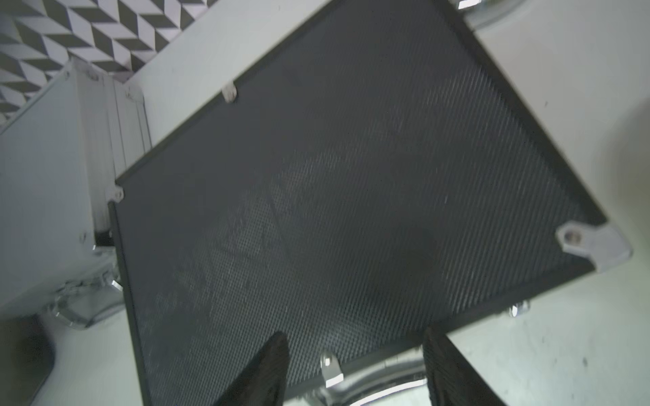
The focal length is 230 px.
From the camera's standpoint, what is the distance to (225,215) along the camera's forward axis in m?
0.162

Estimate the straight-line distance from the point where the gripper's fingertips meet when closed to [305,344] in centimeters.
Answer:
4.6

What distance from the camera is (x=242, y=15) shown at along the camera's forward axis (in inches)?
10.51

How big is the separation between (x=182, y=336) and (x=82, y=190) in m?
0.176

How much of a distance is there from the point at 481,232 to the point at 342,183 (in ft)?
0.252

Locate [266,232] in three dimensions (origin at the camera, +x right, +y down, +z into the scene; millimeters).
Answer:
(-42, 15, 150)

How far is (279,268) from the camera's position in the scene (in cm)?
14.4

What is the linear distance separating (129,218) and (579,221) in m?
0.294

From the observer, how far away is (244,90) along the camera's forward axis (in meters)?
0.172

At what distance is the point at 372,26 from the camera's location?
0.487 ft

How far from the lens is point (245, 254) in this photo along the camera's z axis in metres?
0.153

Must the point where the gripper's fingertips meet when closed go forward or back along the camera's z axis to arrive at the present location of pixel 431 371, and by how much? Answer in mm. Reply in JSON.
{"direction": "back", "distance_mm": 19}

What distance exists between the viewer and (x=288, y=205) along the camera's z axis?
0.485 ft

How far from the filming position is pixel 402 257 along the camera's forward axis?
123 millimetres

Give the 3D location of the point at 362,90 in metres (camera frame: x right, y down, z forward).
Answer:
(0.021, -0.069, 0.144)

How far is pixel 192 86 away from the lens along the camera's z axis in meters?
0.273

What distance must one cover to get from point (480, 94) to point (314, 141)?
96 mm

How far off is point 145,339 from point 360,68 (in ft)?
0.771

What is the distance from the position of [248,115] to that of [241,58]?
0.136 metres

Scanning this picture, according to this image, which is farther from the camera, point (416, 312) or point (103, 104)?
point (103, 104)

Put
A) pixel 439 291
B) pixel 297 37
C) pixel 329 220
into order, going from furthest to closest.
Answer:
pixel 297 37 → pixel 329 220 → pixel 439 291

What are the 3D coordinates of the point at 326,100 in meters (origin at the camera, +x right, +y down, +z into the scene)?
(-0.002, -0.066, 0.151)

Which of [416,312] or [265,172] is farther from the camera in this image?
[265,172]

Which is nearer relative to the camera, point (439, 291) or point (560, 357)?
point (439, 291)

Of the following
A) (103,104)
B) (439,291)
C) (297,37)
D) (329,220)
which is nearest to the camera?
(439,291)

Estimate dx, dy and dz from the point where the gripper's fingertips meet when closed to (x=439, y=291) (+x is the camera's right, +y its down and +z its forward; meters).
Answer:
(0.055, -0.011, 0.021)

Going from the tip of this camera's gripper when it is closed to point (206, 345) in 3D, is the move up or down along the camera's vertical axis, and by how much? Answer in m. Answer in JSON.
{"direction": "down", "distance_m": 0.035}
